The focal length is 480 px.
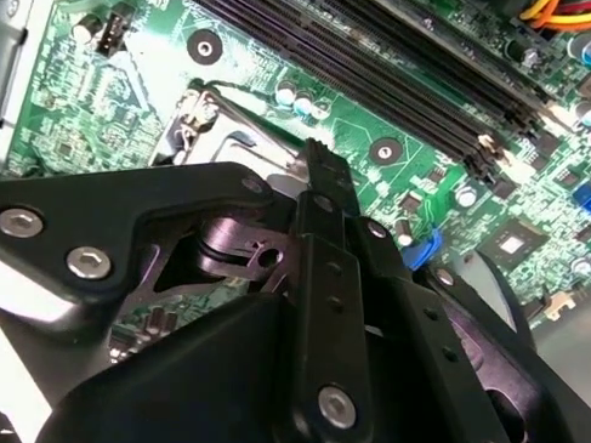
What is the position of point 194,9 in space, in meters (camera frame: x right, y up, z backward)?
(-0.033, 0.069, -0.153)

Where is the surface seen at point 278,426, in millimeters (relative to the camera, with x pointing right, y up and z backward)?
(-2, -27, -65)

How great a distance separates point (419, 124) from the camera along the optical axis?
0.17 metres

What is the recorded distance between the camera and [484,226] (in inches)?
7.93

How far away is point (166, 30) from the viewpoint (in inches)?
6.17

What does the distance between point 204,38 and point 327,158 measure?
0.06 m

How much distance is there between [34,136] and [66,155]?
0.52 inches

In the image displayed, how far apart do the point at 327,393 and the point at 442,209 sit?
5.68 inches

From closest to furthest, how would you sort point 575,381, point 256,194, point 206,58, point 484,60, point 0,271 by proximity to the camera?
point 0,271 → point 256,194 → point 484,60 → point 206,58 → point 575,381

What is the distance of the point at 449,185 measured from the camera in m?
0.19

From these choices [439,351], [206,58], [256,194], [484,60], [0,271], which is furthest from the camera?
[206,58]

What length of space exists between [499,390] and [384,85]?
10.1cm

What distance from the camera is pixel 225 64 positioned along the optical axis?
0.536ft

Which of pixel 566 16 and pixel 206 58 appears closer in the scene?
pixel 566 16

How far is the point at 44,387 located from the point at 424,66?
142 millimetres

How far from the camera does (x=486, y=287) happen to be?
16.5 cm

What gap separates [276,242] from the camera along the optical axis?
0.12 m

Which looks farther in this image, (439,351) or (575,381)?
(575,381)

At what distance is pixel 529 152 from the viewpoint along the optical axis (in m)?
0.18

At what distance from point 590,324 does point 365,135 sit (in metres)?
0.14

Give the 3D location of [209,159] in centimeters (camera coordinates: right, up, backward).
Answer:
(-3.2, 2.3, -18.0)

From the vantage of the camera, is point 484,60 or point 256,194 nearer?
point 256,194

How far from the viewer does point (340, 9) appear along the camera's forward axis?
0.15 meters
